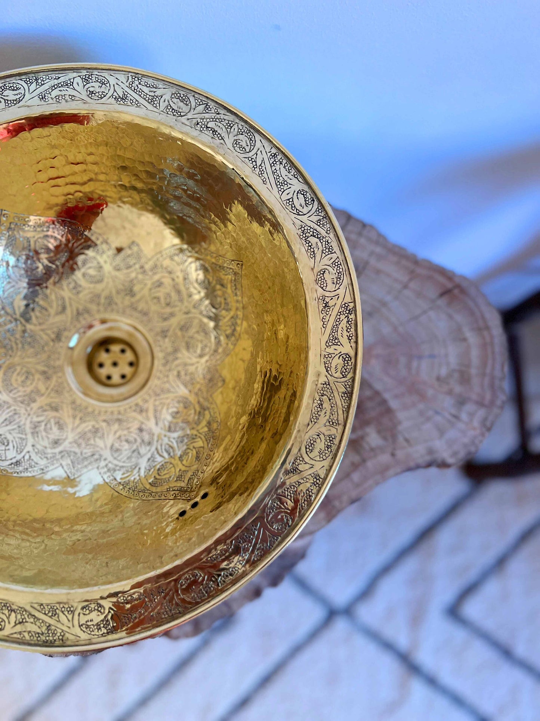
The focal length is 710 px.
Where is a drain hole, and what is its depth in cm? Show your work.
Pixel: (112, 362)
Endpoints: (88, 362), (137, 362)
Size in pixels = 137 − 88 = 49 px
Physical size ≈ 3.6 cm
Distance = focal length × physical size / size in pixels = 710 × 3.6 / 49 = 52.2 cm
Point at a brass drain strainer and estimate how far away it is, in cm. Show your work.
Pixel: (108, 361)
Endpoints: (65, 371), (151, 350)
Size in pixels = √((151 − 65)² + (371 − 350)²) = 89 px
Physical size ≈ 6.4 cm
Distance = focal length × physical size / size in pixels = 710 × 6.4 / 89 = 51.1 cm
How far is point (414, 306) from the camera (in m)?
0.603
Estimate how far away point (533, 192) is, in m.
0.633
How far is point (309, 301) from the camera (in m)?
0.440
